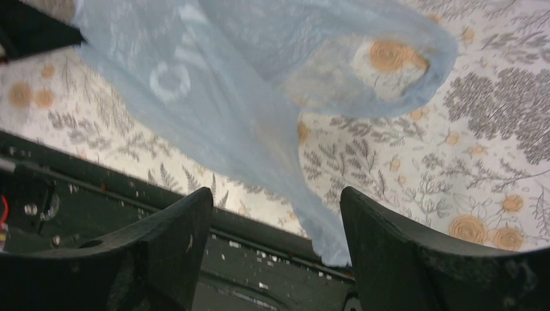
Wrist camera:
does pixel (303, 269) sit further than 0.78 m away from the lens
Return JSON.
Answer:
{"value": false}
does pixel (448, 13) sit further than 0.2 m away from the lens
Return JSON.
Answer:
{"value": true}
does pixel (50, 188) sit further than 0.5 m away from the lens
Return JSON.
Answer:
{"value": false}
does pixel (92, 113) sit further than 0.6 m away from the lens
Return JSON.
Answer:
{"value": false}
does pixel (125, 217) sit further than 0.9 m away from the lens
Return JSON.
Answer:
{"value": false}
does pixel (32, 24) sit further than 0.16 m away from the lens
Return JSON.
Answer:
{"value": true}
